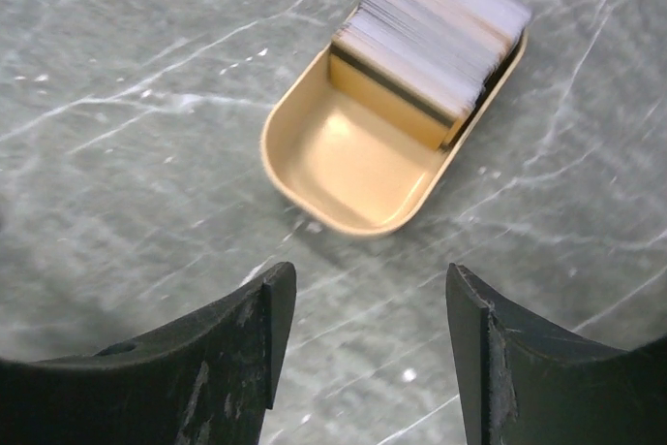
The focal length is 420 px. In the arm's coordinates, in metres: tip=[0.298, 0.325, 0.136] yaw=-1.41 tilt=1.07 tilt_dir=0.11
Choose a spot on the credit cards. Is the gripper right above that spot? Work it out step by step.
Credit cards: pixel (433, 44)
Going straight down, the gripper lands at: (360, 287)
Gap right in the image ≈ 0.038 m
Gap up in the image ≈ 0.136 m
Image right, in the arm's axes = (cos(yaw), sin(yaw)) = (cos(-1.41), sin(-1.41)) = (0.160, -0.987)
Image up, in the arm's axes = (-sin(yaw), cos(yaw)) = (0.987, 0.160)
Move = gap right × image right + gap up × image up = 0.038 × (0.160, -0.987) + 0.136 × (0.987, 0.160) = (0.140, -0.016) m
Goal = tip + move = (0.298, 0.325) + (0.140, -0.016) = (0.438, 0.309) m
Distance to move = √(0.140² + (-0.016)²) = 0.141 m
Lined up (within 0.02 m)? 0.141 ≥ 0.02, so no
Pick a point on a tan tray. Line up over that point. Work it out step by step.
Tan tray: pixel (355, 174)
Going straight down, the gripper lands at: (360, 287)
Gap right in the image ≈ -0.004 m
Gap up in the image ≈ 0.074 m
Image right, in the arm's axes = (cos(yaw), sin(yaw)) = (cos(-1.41), sin(-1.41)) = (0.160, -0.987)
Image up, in the arm's axes = (-sin(yaw), cos(yaw)) = (0.987, 0.160)
Move = gap right × image right + gap up × image up = -0.004 × (0.160, -0.987) + 0.074 × (0.987, 0.160) = (0.072, 0.016) m
Goal = tip + move = (0.298, 0.325) + (0.072, 0.016) = (0.370, 0.341) m
Distance to move = √(0.072² + 0.016²) = 0.074 m
Lined up to begin with (within 0.02 m)? 0.074 ≥ 0.02, so no
